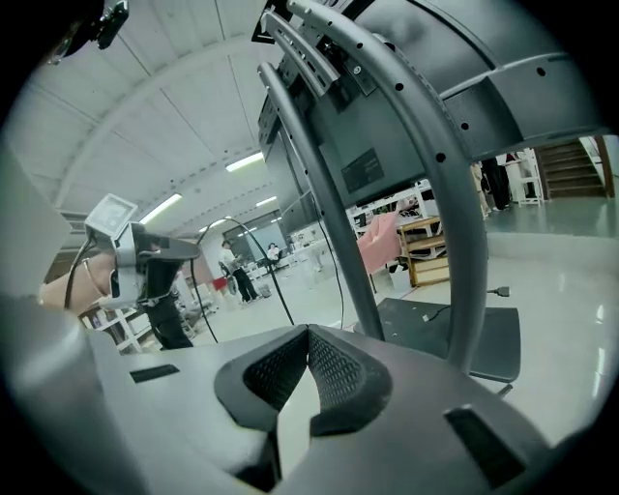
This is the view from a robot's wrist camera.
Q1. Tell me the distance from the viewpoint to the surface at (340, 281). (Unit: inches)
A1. Estimated at 100.1 in.

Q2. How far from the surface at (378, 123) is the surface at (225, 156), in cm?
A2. Approximately 299.2 cm.

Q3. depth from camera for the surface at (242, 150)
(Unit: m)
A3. The depth is 2.250 m.

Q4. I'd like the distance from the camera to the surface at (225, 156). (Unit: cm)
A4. It's about 217.3 cm away.

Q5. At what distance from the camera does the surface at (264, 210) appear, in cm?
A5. The depth is 510.1 cm.

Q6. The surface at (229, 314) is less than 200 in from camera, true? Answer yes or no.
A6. Yes

